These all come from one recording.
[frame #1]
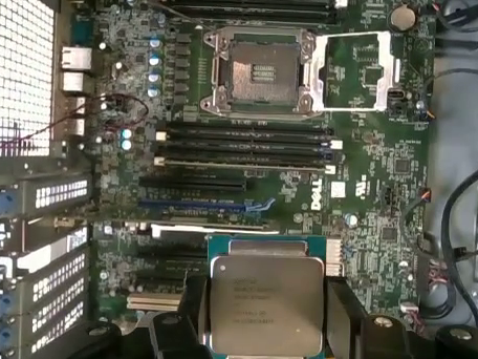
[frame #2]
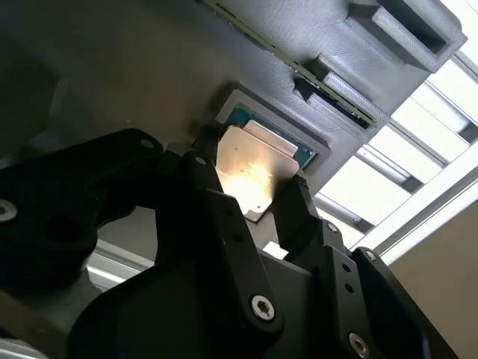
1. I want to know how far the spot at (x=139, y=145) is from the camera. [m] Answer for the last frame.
Relative to the camera, the spot at (x=139, y=145) sits at a depth of 0.108 m.
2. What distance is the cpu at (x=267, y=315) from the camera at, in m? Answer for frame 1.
The cpu at (x=267, y=315) is at a depth of 0.159 m.
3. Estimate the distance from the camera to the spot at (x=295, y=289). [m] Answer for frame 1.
Looking through the camera, the spot at (x=295, y=289) is about 0.159 m away.
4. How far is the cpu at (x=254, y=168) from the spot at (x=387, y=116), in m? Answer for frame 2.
Measured point to point, the cpu at (x=254, y=168) and the spot at (x=387, y=116) are 0.063 m apart.
